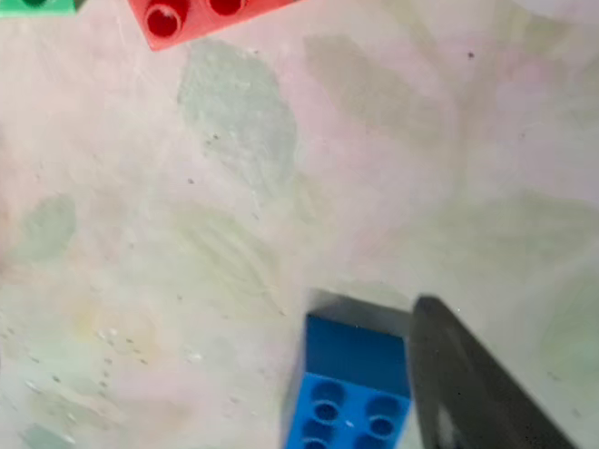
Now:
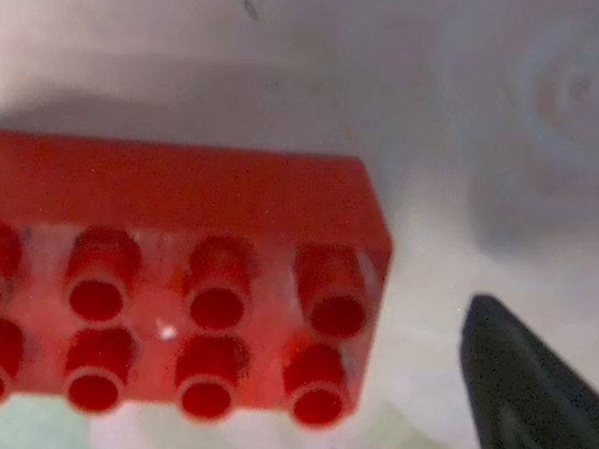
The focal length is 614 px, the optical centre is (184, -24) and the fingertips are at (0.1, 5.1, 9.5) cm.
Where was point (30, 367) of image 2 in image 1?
[191, 8]
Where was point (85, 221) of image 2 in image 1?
out of view
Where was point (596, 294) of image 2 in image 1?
out of view
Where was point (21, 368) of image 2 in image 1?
[186, 10]
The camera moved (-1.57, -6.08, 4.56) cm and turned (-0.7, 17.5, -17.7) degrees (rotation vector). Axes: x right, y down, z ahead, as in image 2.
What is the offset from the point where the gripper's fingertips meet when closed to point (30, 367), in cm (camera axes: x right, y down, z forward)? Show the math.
Same point in image 1: (191, 8)
Lens distortion: small
Without the rotation = (191, 8) rotated by (0.7, -17.5, 17.7) degrees = (-8, -27)
Shift in y = -27 - 367 = -394 px
Pixels from centre = -27 - (-24) = -3 px
Depth = (focal length * move down - pixels from centre * move ahead) / shift = (614 * (-6.08) - (-3) * 4.56) / (-394) = (-3733.12 - (-13.68)) / (-394) = -3719.44 / (-394) = 9.4 cm
Right of the camera: about -2.4 cm
Down from the camera: about 5.6 cm
Offset = (right, down, depth) - fingertips = (-2.4, 5.6, 9.4) - (0.1, 5.1, 9.5) = (-2.5, 0.5, -0.1) cm
Between the fingers? maybe
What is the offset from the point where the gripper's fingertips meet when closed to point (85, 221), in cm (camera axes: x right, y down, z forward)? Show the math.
Same point in image 1: out of view, so can't triangulate
Estimated depth: about 8.5 cm
Right of the camera: about -1.4 cm
Down from the camera: about 3.2 cm
Offset = (right, down, depth) - fingertips = (-1.4, 3.2, 8.5) - (0.1, 5.1, 9.5) = (-1.5, -1.9, -1.0) cm
Between the fingers? no
